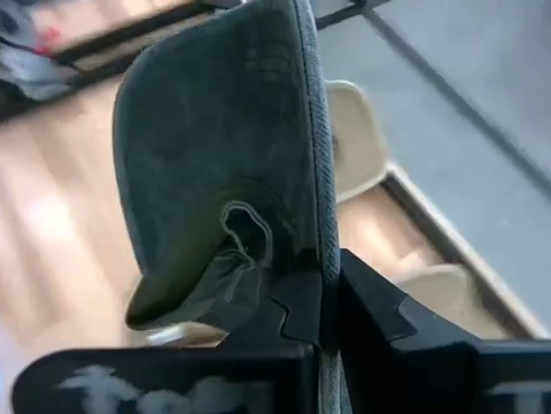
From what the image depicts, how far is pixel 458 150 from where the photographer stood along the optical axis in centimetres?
157.6

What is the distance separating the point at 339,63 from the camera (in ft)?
5.692

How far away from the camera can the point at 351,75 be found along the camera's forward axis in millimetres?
1712

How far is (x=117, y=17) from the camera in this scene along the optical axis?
0.597 metres

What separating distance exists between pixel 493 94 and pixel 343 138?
1.612m

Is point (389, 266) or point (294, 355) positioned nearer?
point (294, 355)

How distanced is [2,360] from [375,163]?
0.479 meters

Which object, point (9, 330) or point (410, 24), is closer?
point (9, 330)

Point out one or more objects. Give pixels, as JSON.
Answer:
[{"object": "dark green hat", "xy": [223, 150]}]

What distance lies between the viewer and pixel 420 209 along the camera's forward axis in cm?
49.5

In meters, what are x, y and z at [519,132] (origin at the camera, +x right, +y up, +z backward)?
(1.119, 0.339, -1.639)

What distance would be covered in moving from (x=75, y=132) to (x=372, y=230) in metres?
0.423

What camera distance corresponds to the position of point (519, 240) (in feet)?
4.620

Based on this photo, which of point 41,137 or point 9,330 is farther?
point 41,137

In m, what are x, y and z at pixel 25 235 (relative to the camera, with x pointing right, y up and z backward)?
(-0.297, -0.034, -0.459)

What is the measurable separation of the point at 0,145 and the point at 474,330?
25.41 inches

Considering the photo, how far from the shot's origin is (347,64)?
5.706ft

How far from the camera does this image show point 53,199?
18.89 inches
